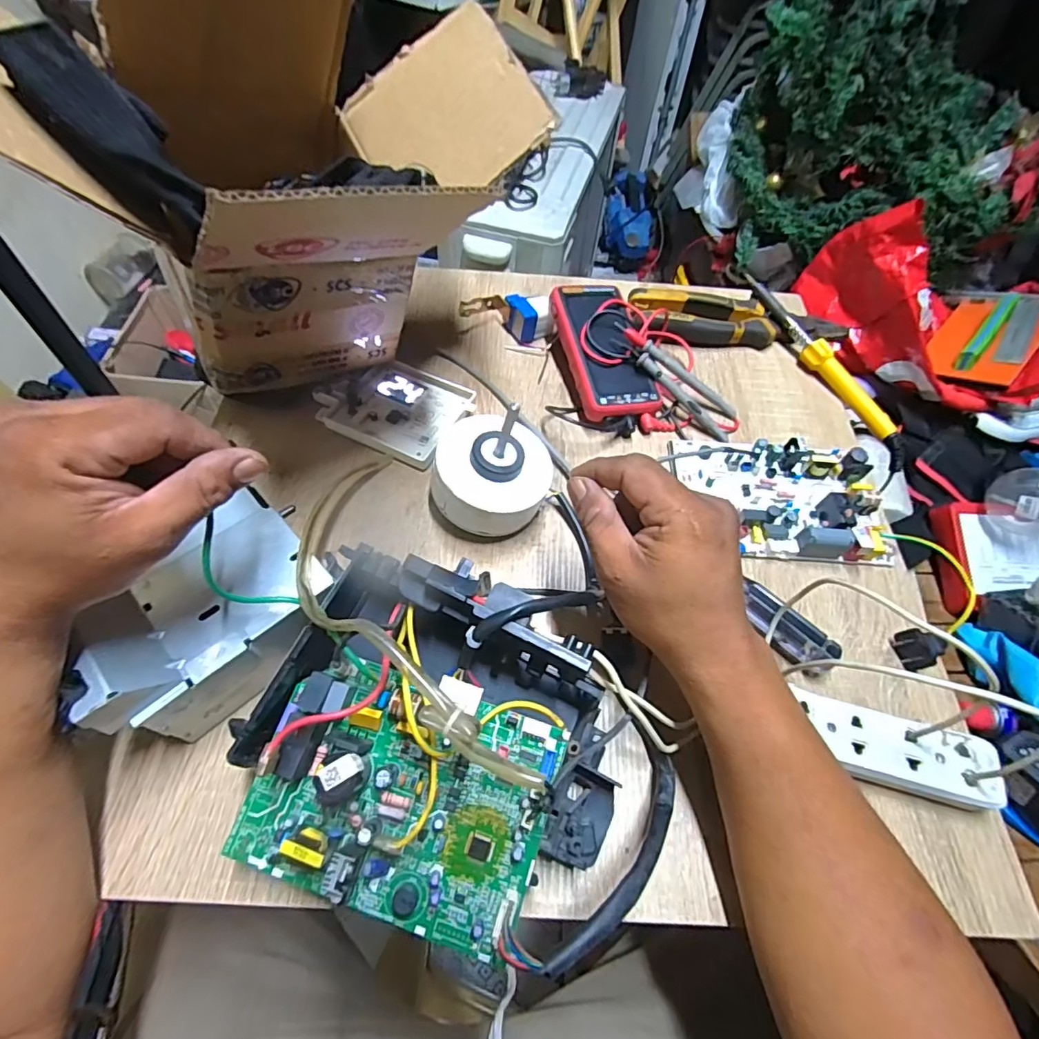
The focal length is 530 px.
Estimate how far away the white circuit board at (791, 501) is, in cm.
44.7
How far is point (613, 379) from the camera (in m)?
0.485
